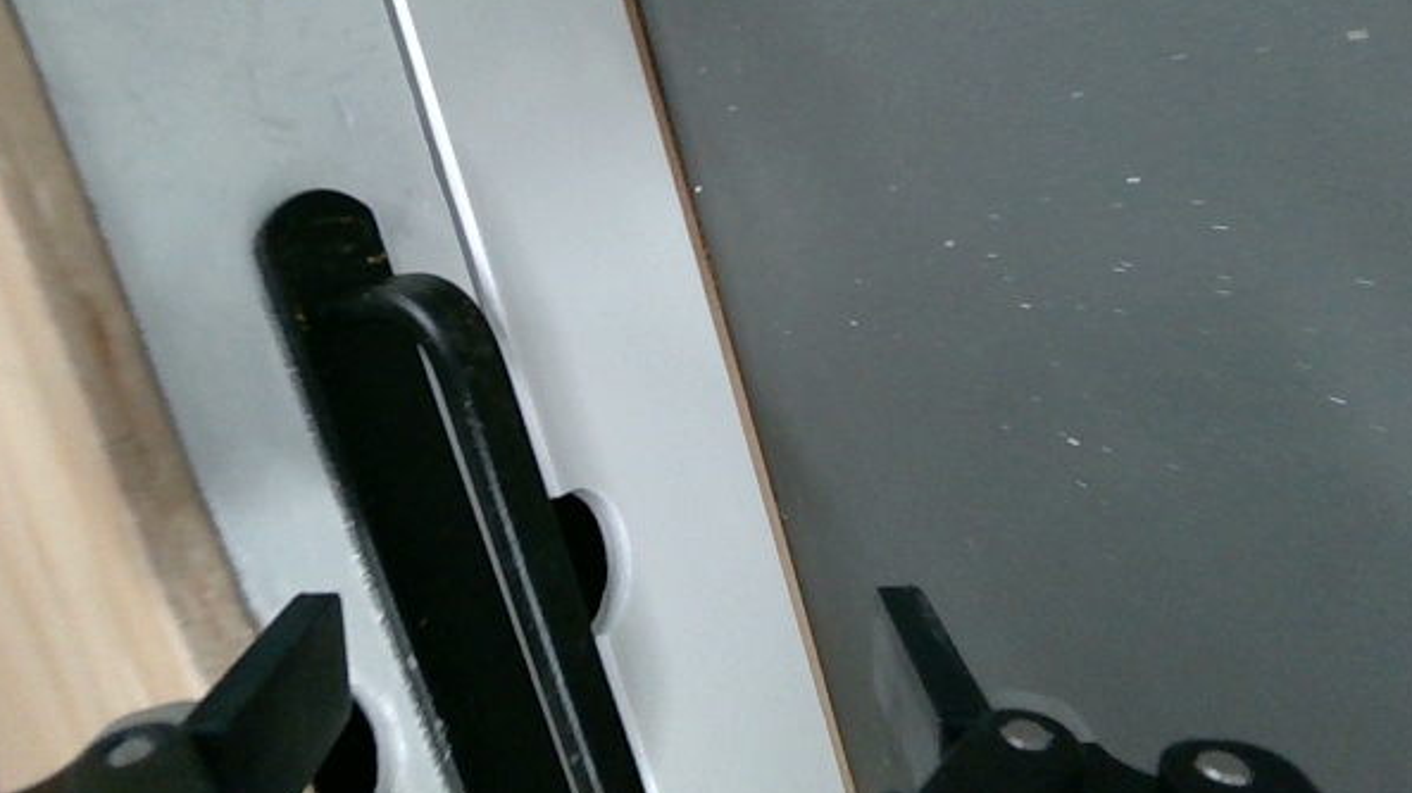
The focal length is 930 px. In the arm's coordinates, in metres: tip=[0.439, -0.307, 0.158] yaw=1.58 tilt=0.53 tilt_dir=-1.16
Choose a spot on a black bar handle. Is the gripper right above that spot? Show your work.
Black bar handle: at (439, 458)
Where the gripper would land: (872, 368)
Gap right in the picture: about -0.040 m
Gap up in the picture: about 0.028 m, ignoring height (the point only appears below the landing spot because of the viewpoint)
Picture right, in the arm's axes = (cos(yaw), sin(yaw)) = (cos(1.58), sin(1.58)) = (-0.009, 1.000)
Picture up, in the arm's axes = (-sin(yaw), cos(yaw)) = (-1.000, -0.009)
Move = gap right * picture right + gap up * picture up = -0.040 * (-0.009, 1.000) + 0.028 * (-1.000, -0.009) = (-0.028, -0.040) m
New position = tip + move = (0.439, -0.307) + (-0.028, -0.040) = (0.411, -0.347) m
Distance to move = sqrt((-0.028)^2 + (-0.040)^2) = 0.049 m
Lined up (within 0.02 m)? 0.049 >= 0.02, so no
